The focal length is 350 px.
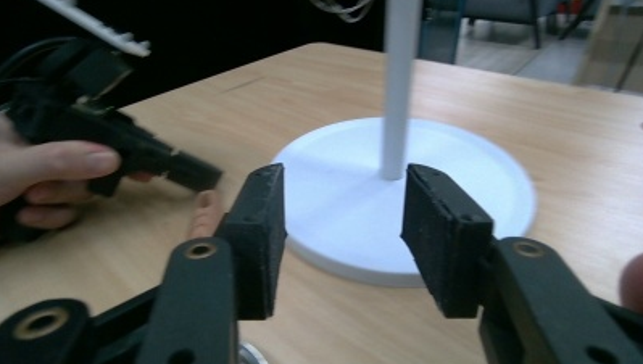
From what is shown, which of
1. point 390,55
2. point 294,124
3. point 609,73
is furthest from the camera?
point 609,73

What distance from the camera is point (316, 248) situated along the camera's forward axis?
22.1 cm

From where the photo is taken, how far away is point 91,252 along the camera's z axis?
247mm

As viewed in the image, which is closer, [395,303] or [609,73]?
[395,303]

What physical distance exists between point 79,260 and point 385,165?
0.230m

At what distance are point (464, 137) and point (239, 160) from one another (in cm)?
21.4

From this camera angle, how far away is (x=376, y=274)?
0.206 metres

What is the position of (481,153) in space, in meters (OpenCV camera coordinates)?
(0.139, -0.025, 0.303)

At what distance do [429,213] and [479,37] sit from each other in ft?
11.830

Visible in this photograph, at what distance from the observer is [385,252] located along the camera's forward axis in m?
0.218

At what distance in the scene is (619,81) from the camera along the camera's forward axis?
3.990ft

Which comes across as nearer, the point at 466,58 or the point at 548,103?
the point at 548,103

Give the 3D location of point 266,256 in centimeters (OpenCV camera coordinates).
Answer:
(-1.2, 1.6, 7.5)

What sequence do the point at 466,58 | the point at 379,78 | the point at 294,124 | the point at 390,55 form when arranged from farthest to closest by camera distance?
the point at 466,58 → the point at 379,78 → the point at 294,124 → the point at 390,55

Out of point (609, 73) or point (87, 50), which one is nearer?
point (87, 50)

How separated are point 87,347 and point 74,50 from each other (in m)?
0.233

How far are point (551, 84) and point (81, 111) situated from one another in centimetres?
51.8

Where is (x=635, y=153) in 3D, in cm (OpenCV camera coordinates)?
(28.3, -2.5, 31.1)

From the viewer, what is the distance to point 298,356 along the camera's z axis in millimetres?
177

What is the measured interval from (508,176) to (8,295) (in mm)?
356

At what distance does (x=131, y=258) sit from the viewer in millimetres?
239

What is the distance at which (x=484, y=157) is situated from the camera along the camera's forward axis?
0.299 meters

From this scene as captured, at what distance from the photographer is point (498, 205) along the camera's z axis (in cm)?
24.8
